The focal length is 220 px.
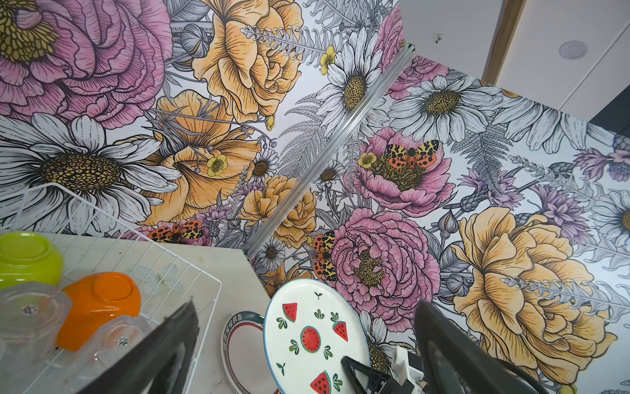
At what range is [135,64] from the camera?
14.96 inches

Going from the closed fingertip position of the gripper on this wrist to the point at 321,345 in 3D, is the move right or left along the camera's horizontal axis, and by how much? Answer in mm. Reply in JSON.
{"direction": "right", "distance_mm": 27}

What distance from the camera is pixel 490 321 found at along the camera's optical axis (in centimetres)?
53.9

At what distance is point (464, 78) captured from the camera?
2.291 feet

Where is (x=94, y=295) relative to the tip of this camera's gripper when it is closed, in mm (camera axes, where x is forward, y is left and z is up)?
(227, 307, -92)

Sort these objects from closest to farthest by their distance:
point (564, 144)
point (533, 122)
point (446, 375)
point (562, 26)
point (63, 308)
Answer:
1. point (446, 375)
2. point (63, 308)
3. point (564, 144)
4. point (533, 122)
5. point (562, 26)

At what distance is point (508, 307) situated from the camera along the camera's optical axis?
531 mm

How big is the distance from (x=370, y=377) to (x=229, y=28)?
2.130 feet

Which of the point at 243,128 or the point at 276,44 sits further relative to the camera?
the point at 243,128

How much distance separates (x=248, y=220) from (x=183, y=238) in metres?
0.22

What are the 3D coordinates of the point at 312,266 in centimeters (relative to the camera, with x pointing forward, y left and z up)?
(78.5, -1.9, -25.5)

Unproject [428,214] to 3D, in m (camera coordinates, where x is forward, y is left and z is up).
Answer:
(0.658, -0.360, -0.069)

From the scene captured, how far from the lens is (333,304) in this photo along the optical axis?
45.2 cm

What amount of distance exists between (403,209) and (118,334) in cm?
68.7

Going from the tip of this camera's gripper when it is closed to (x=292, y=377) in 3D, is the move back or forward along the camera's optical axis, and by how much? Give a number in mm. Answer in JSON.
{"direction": "forward", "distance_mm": 247}

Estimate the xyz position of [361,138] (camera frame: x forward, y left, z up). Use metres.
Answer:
(0.817, -0.199, 0.177)

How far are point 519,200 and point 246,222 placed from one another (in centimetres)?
81.1

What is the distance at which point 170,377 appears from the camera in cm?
7.9

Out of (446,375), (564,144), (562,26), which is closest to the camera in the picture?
(446,375)

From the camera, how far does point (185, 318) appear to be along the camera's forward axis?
8.5 cm

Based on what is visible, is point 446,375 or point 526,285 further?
point 526,285

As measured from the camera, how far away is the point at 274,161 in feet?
2.38

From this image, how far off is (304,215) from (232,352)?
467 millimetres

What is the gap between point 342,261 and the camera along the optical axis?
74.0cm

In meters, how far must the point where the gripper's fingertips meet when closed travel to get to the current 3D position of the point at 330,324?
0.39

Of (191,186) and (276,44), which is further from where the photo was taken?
(191,186)

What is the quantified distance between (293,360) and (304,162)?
58.8 centimetres
